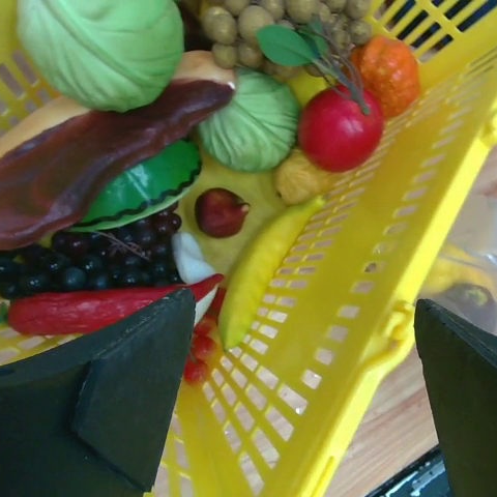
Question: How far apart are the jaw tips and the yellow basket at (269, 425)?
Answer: 12.4 cm

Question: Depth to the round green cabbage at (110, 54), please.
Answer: 24.8 cm

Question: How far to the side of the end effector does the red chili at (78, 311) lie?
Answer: left by 16.0 cm

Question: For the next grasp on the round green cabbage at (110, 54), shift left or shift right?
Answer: left

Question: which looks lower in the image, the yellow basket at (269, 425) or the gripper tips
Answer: the yellow basket at (269, 425)

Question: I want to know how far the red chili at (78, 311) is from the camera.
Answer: 28.2 cm

